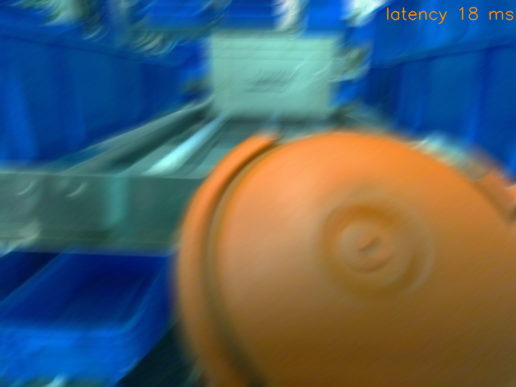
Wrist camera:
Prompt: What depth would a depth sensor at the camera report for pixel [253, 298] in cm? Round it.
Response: ~7cm

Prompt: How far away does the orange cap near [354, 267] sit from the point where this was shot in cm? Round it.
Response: ~7cm

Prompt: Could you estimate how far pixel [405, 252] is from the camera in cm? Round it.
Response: ~7cm

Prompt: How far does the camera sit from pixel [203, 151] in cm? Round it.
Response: ~66cm

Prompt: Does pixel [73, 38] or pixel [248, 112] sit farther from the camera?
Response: Pixel [248, 112]

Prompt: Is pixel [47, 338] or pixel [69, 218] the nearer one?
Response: Pixel [69, 218]

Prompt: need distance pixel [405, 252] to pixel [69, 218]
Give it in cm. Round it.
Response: ~36cm

